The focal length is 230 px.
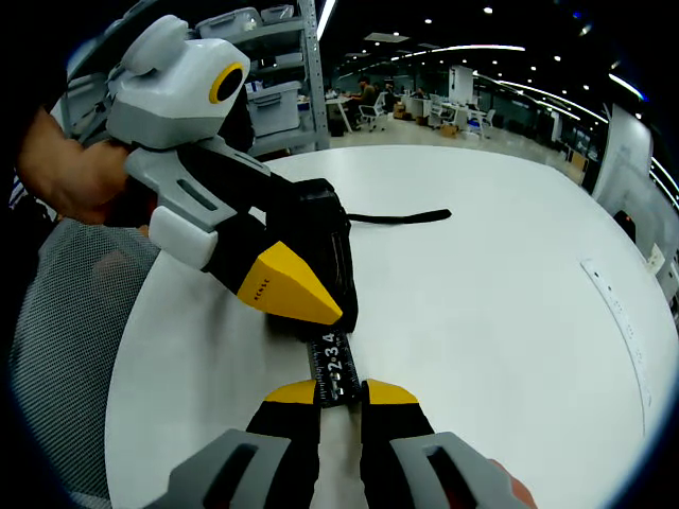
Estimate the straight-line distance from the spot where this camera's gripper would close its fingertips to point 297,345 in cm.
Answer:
4.5

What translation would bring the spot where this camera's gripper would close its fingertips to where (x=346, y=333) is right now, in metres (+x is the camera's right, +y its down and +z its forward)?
(-0.002, -0.018, 0.026)

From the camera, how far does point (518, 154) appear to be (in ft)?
9.201

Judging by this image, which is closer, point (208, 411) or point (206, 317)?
point (208, 411)

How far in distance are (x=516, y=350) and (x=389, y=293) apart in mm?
117

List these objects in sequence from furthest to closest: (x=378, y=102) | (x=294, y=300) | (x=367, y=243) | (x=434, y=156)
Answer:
(x=378, y=102)
(x=434, y=156)
(x=367, y=243)
(x=294, y=300)

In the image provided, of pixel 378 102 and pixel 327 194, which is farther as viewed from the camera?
pixel 378 102

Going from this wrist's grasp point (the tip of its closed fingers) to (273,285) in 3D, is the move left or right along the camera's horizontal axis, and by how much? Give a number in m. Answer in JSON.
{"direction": "left", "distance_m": 0.035}

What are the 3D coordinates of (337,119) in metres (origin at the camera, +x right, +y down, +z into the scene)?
(-0.083, -2.594, 3.225)

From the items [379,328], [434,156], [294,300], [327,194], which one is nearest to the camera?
[294,300]

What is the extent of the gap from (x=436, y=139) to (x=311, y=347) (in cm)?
405.9

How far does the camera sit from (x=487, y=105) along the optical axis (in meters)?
3.383

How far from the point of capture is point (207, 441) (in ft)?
0.316

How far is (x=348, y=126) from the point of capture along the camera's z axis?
3274 mm

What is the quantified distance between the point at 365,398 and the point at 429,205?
25.2 centimetres

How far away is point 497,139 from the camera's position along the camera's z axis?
3.289 meters

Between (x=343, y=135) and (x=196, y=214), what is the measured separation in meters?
3.995

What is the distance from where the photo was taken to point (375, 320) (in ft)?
0.529

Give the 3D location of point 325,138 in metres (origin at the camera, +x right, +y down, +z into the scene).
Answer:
(-0.075, -0.564, 0.840)

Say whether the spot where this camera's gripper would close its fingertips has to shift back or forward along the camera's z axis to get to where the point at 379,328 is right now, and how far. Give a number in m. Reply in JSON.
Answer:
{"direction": "forward", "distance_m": 0.031}

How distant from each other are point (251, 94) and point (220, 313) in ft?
3.387

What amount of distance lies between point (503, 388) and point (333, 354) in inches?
4.84

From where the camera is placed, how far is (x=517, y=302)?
15.8cm

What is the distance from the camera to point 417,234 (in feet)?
0.746

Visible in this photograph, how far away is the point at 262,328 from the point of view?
0.162m

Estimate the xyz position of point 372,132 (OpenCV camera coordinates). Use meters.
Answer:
(0.535, -2.459, 3.421)
